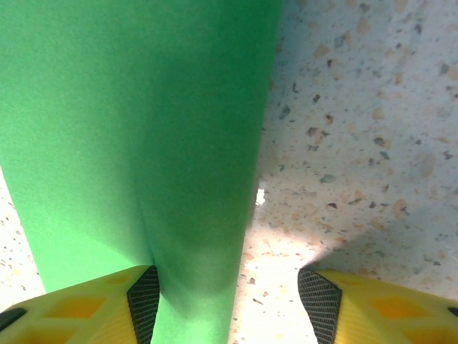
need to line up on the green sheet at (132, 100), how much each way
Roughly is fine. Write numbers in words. Left: twenty-seven millimetres; up: fifty-seven millimetres.
